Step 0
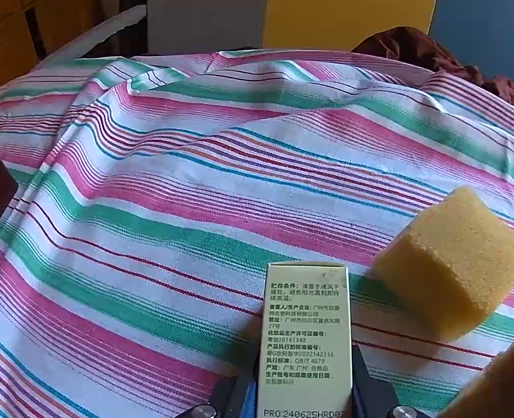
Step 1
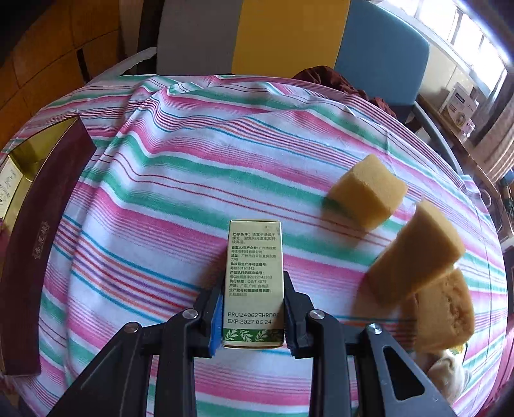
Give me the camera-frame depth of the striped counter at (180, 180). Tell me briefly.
Depth: 6.2 inches.

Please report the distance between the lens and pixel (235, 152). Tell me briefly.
It's about 7.1 inches away.

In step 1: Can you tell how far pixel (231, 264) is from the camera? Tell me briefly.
It's about 4.0 inches away.

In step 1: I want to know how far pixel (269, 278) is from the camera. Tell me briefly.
It's roughly 3.9 inches from the lens.

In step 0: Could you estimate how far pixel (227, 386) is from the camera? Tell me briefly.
The depth is 3.4 inches.

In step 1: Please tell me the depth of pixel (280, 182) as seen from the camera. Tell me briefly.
That's 6.7 inches.

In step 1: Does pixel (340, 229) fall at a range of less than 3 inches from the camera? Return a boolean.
false

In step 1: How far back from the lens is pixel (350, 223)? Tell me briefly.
6.4 inches.

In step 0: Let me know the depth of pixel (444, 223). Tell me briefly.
4.7 inches from the camera.

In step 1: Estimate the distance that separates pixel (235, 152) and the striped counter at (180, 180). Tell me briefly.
Just about 2.3 inches.

